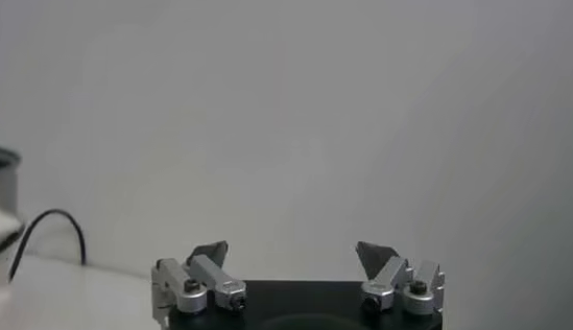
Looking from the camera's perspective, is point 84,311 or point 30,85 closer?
point 84,311

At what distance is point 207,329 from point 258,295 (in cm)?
3.3

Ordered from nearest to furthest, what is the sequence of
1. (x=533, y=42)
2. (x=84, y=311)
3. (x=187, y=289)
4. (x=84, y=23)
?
(x=187, y=289)
(x=533, y=42)
(x=84, y=311)
(x=84, y=23)

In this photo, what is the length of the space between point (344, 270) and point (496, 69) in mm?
318

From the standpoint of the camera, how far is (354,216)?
0.472 metres

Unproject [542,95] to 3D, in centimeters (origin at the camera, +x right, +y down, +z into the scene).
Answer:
(30.0, -8.1, 41.3)

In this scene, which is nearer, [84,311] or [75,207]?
[84,311]

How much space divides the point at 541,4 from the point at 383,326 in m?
0.438

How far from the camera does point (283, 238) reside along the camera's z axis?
49.3 centimetres

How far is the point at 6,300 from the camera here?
0.885 feet

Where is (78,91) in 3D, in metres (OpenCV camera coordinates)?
(-0.325, -0.115, 0.530)

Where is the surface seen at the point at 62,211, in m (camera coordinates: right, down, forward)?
(-0.373, 0.077, 0.561)

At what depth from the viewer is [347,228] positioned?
1.560 ft

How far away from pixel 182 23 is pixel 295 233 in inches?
13.29

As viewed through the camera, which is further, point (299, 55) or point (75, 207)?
point (75, 207)

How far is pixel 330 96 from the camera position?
455 mm

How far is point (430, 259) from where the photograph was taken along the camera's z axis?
462 mm

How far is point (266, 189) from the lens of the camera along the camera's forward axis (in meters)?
0.487

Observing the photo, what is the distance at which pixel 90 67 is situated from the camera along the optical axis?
1.713ft

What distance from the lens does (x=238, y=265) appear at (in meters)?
0.511

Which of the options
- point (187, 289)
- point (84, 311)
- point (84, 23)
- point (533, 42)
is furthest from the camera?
point (84, 23)

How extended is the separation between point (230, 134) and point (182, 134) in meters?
0.075

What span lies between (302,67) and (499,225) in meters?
0.323
